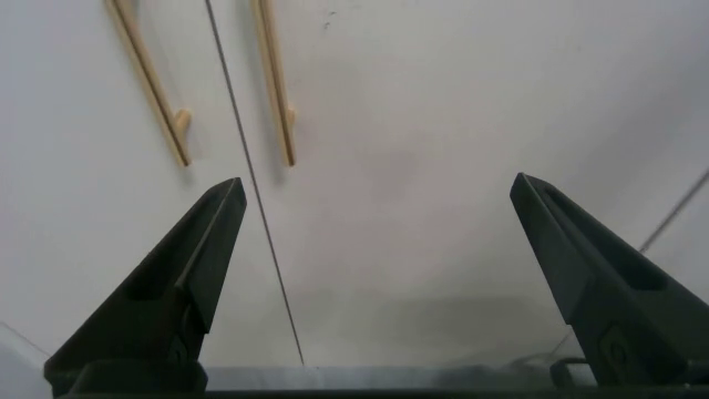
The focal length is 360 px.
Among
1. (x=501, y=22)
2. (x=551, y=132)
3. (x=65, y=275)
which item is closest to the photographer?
(x=501, y=22)

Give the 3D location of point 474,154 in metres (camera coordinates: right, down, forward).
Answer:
(0.097, -0.038, 0.287)

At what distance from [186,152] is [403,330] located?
384 mm

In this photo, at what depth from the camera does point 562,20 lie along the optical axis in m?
0.216

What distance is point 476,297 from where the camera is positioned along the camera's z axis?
44.7 centimetres

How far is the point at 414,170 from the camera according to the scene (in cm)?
29.7

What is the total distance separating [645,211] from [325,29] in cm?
35.2

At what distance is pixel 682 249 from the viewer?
395 millimetres

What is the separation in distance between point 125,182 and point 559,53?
34.0 centimetres

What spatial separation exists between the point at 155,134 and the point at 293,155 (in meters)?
0.103

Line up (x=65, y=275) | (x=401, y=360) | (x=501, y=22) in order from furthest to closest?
(x=401, y=360), (x=65, y=275), (x=501, y=22)

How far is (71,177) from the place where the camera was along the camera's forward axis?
286 mm

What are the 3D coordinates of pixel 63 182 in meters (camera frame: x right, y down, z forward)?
(-0.240, -0.016, 0.288)

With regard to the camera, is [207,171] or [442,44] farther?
[207,171]

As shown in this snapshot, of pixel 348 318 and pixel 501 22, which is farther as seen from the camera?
pixel 348 318

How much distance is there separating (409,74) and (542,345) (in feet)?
1.718

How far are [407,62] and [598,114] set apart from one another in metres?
0.156

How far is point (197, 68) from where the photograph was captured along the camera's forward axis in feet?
0.748

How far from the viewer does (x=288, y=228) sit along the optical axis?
0.342 m

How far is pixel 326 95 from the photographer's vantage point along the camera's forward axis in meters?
0.246

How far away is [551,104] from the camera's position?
0.845 feet

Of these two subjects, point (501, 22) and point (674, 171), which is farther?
point (674, 171)

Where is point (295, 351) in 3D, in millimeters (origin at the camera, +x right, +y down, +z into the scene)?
(-92, 232, 546)
